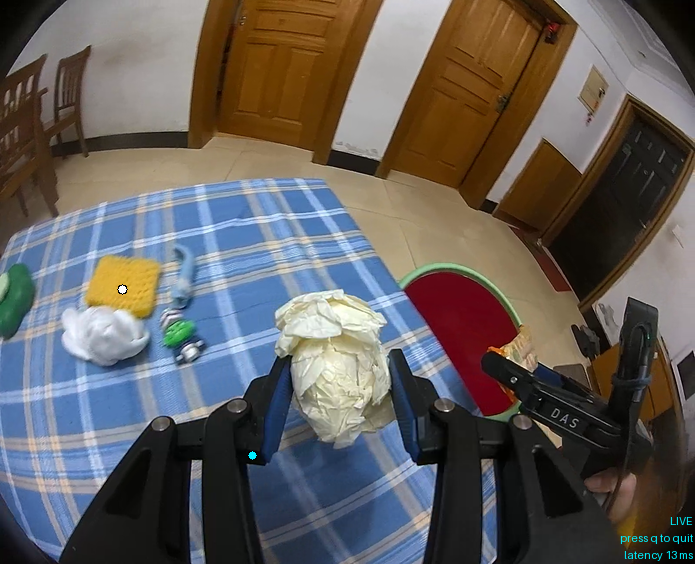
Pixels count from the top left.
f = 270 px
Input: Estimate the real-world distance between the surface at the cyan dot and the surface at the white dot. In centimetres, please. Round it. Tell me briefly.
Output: About 22 cm.
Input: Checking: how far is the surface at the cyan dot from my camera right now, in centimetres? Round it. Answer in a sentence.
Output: It's 6 cm away.
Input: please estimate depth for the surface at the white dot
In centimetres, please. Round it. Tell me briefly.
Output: Maybe 18 cm.
